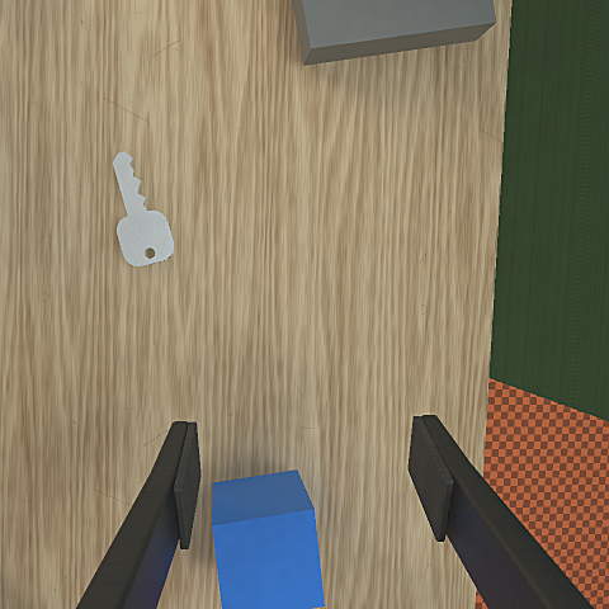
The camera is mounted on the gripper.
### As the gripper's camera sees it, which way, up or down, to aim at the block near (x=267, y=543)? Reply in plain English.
Shift down.

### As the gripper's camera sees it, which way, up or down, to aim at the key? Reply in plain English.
Shift up.

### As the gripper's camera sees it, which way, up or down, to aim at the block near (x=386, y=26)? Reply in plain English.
Shift up.

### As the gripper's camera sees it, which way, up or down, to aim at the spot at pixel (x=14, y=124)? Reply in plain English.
Shift up.

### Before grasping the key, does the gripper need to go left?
Yes.

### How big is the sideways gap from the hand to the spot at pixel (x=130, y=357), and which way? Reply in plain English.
64 millimeters left to line up with the spot at pixel (x=130, y=357).

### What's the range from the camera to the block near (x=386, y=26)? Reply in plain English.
Around 184 millimeters.

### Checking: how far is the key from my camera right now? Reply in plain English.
Depth: 188 millimeters.

